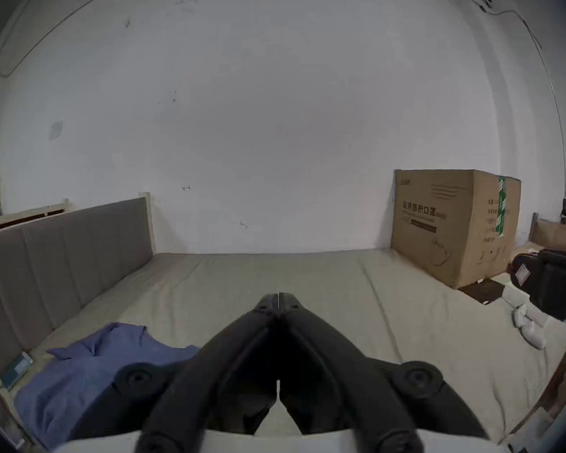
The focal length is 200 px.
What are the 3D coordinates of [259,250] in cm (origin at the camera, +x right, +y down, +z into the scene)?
(-13.7, 13.8, 117.3)

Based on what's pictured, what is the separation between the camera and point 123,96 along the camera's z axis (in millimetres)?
878

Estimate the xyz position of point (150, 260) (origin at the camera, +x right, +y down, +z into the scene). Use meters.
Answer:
(-0.743, 0.207, 0.990)

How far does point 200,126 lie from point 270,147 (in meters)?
0.421

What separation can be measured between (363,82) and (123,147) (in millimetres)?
1558

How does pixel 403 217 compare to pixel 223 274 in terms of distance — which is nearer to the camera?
pixel 223 274

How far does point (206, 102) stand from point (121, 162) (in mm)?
679

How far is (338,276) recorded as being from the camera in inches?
34.10

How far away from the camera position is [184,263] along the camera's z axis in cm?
98.9

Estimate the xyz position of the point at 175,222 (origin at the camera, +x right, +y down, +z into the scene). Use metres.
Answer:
(-0.635, -0.016, 1.105)

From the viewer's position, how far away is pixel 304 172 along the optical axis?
1086mm

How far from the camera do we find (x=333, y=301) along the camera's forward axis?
67.7cm

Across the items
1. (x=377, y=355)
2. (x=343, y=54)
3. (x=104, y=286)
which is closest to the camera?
(x=377, y=355)

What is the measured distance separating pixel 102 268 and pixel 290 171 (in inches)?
40.97

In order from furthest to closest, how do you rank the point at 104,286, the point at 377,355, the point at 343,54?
the point at 343,54 → the point at 104,286 → the point at 377,355

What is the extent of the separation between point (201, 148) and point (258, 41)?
753mm

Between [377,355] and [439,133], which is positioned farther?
[439,133]

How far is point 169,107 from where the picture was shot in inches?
37.03

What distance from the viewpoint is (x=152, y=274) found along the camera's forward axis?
839 mm

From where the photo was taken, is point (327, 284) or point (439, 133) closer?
point (327, 284)

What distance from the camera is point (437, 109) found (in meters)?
1.000

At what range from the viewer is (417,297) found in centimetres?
63.9

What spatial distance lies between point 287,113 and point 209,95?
0.460m
